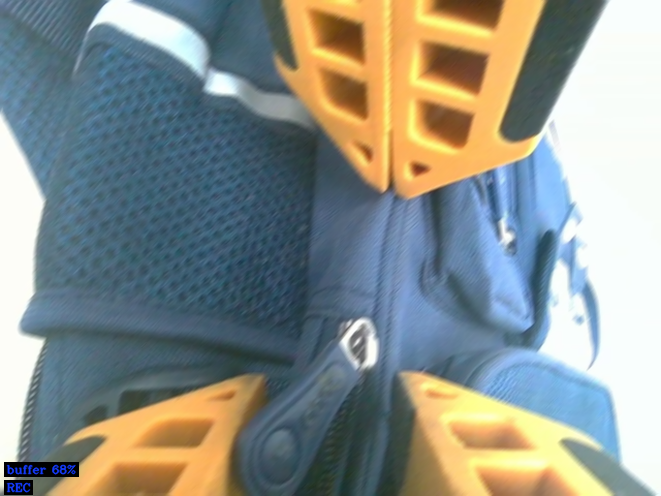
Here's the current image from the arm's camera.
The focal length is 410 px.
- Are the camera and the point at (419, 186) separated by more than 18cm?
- nope
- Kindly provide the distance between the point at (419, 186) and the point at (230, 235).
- 4.6cm
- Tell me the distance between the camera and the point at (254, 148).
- 10.8cm
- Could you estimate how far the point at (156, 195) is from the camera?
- 9.3cm
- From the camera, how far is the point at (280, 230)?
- 10.7cm
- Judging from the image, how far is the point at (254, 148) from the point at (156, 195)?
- 2.9cm
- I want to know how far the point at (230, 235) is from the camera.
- 9.9cm
